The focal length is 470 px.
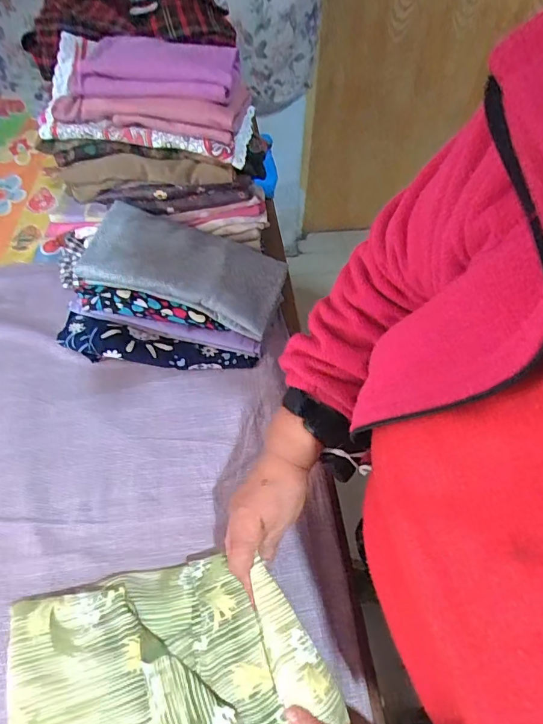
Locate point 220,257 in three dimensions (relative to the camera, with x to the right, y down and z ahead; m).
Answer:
(-0.081, -0.165, 0.750)

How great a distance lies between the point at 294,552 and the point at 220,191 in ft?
1.869

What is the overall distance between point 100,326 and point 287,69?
3.391ft

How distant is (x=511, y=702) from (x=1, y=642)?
0.511 m

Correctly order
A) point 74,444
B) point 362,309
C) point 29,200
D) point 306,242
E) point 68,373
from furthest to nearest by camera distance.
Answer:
1. point 306,242
2. point 29,200
3. point 68,373
4. point 74,444
5. point 362,309

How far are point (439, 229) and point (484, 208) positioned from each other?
6.5cm

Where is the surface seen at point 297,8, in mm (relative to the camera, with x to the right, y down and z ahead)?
(66, -909, 1219)

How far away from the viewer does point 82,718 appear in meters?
0.428

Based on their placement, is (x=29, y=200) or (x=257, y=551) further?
(x=29, y=200)

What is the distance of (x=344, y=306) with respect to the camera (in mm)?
441

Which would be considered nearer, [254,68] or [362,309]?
[362,309]

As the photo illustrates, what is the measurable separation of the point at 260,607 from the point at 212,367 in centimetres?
36.3

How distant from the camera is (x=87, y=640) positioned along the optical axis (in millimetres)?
469

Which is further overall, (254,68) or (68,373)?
(254,68)

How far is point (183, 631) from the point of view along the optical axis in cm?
48.8

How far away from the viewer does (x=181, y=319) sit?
73.0cm

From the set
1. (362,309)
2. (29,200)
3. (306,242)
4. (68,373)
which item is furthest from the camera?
(306,242)

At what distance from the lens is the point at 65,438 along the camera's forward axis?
0.648 meters

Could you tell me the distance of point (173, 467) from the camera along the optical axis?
625 millimetres

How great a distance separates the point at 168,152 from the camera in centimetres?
75.9

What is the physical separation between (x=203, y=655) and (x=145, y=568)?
12.0 centimetres

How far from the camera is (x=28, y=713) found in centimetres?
43.4

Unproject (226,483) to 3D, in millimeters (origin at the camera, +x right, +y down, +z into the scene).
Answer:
(-59, 157, 615)
